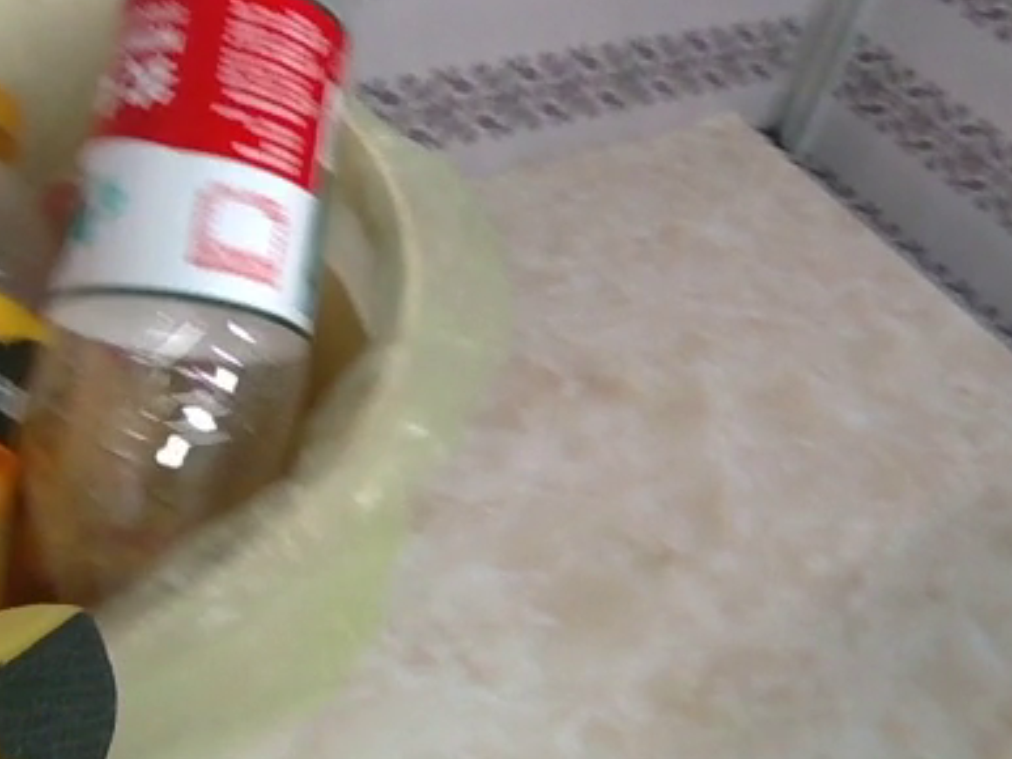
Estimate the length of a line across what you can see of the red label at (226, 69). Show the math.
Actual size ~ 5.3 cm
Endpoints: (122, 43), (329, 95)
Size in pixels = sqrt((329 - 122)**2 + (95 - 43)**2) = 213 px
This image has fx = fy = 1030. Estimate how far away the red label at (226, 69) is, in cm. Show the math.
Distance from the camera = focal length * actual size / size in pixels = 1030 * 5.3 / 213 = 25.6 cm
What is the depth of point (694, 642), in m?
0.56
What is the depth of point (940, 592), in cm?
62.1
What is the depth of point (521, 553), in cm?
57.0
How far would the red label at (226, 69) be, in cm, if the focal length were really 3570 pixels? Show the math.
Distance from the camera = focal length * actual size / size in pixels = 3570 * 5.3 / 213 = 88.8 cm
